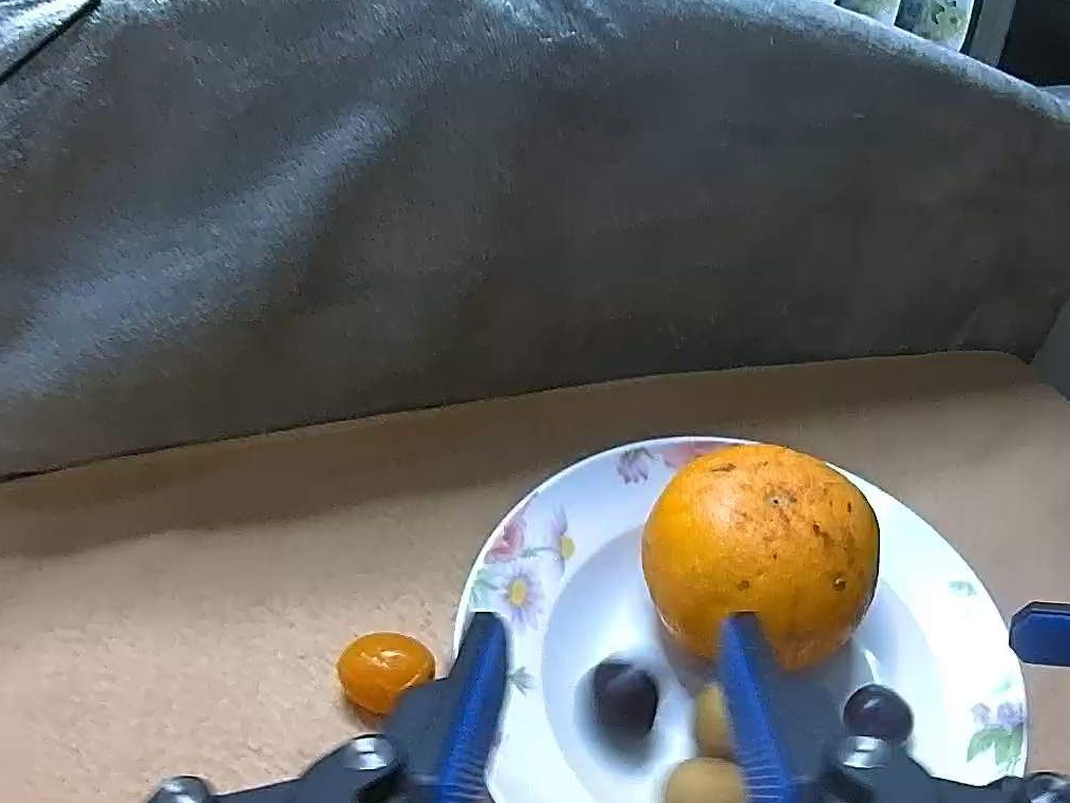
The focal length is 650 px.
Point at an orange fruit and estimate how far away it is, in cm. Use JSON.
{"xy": [759, 529], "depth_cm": 17.0}
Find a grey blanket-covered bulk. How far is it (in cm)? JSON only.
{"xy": [372, 157], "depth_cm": 16.6}
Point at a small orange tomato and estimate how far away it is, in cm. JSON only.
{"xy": [377, 668], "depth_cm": 16.5}
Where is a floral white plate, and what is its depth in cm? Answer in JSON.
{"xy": [560, 568], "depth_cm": 19.9}
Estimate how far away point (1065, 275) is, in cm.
34.6
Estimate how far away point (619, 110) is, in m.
0.190
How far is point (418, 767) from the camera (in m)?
0.076
